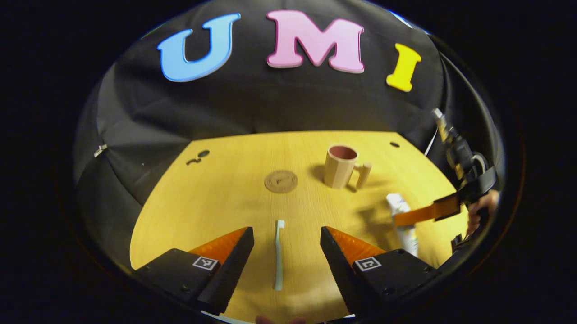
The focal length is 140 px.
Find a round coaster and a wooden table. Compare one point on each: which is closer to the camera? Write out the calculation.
Round coaster: at (281, 181), depth: about 40.4 cm
Wooden table: at (216, 198), depth: about 34.5 cm
Comparison: 34.5 < 40.4
Answer: wooden table
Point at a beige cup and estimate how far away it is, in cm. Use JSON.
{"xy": [339, 166], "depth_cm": 31.4}
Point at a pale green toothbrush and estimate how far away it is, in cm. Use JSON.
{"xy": [278, 254], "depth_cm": 22.7}
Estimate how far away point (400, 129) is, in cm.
61.6
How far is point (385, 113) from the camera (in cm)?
54.1
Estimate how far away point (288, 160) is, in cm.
49.1
